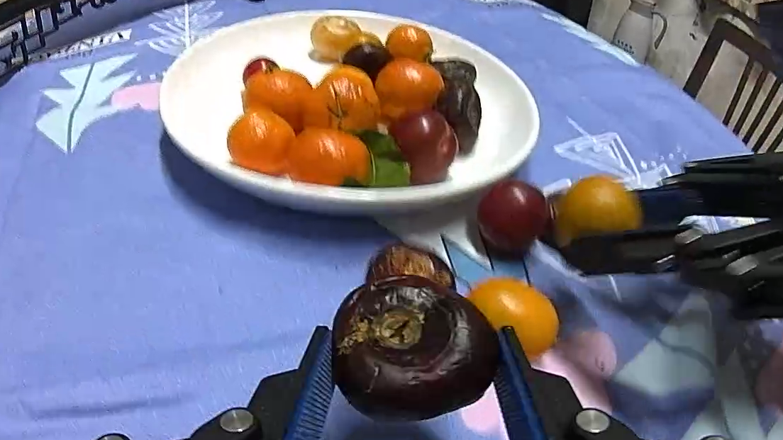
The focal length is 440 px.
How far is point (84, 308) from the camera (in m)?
0.159
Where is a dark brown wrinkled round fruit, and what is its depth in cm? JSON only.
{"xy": [413, 348], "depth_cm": 10.6}
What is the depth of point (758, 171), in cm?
15.6
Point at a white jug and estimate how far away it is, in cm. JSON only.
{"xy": [633, 31], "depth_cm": 128.0}
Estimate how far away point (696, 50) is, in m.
1.234
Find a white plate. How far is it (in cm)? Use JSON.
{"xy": [200, 98], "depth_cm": 26.1}
